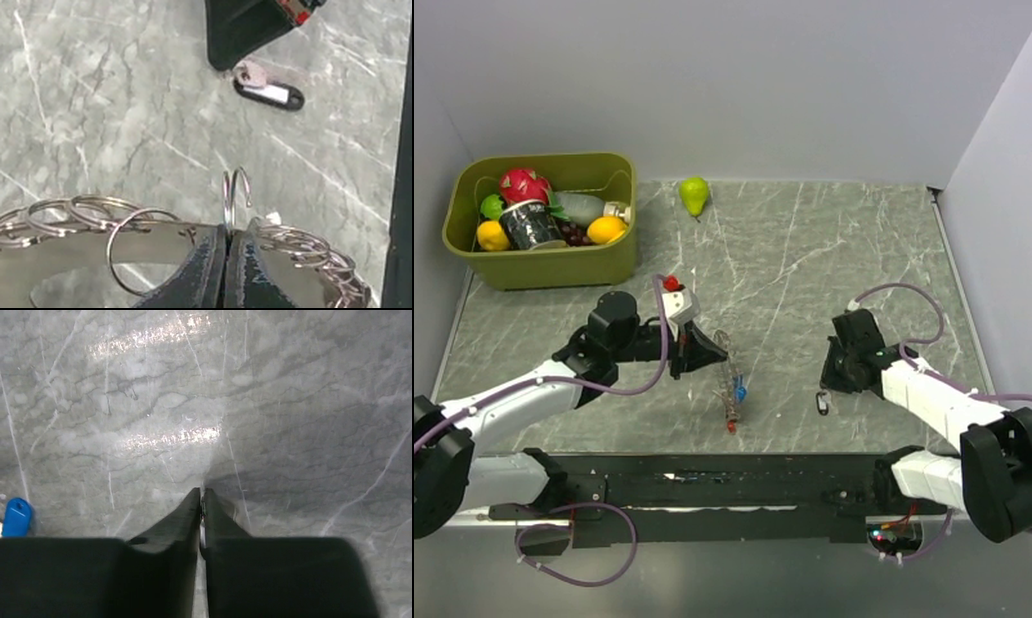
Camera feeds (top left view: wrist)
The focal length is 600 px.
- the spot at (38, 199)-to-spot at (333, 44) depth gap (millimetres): 105
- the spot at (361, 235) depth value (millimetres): 355
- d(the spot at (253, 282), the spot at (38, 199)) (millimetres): 243
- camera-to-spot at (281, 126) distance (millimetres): 385
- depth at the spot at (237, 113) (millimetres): 384
